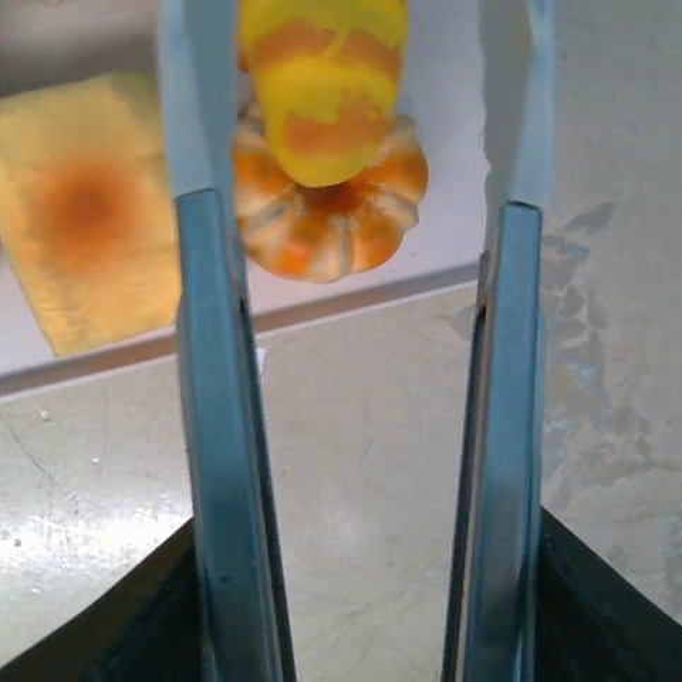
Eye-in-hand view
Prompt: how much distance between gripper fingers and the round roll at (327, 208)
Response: 0.156 m.

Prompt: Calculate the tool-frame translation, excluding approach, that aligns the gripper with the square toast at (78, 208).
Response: Left 0.103 m, up 0.023 m.

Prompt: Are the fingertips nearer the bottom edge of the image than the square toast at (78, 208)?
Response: Yes.

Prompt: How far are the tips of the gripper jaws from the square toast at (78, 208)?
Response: 0.161 m.

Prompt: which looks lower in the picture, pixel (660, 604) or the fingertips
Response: Pixel (660, 604).

